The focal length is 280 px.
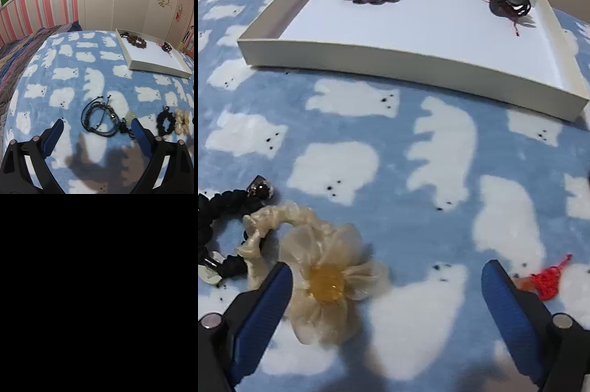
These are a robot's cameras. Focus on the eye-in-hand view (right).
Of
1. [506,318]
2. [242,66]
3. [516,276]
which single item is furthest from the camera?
[242,66]

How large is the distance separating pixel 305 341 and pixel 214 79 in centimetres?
26.3

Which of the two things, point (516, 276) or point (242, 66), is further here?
point (242, 66)

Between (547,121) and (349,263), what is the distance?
209mm

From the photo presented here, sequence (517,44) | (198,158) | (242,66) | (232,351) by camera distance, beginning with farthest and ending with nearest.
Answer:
(517,44) → (242,66) → (198,158) → (232,351)

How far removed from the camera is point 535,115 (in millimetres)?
229

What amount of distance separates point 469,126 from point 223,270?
210 mm

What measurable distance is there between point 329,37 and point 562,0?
1082 mm

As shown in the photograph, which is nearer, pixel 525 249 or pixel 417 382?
pixel 417 382

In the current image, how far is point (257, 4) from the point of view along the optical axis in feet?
0.971

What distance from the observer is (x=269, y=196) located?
180mm

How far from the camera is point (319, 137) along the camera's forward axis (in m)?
0.208

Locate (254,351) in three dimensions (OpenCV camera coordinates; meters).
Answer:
(-0.043, 0.049, 0.071)

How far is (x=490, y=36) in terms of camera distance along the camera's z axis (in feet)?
0.900

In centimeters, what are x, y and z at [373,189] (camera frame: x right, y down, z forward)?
(-1.4, -0.4, 19.2)

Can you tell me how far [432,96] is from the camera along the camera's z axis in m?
0.230

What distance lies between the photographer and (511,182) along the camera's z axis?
19.9 cm

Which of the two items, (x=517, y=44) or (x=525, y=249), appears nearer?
(x=525, y=249)

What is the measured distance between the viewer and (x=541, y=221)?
18.7 cm

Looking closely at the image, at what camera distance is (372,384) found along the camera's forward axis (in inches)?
5.55

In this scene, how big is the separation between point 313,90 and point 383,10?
150 millimetres

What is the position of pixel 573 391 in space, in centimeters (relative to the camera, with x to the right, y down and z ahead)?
(4.3, 4.7, 4.5)

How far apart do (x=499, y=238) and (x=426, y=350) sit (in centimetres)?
8.8
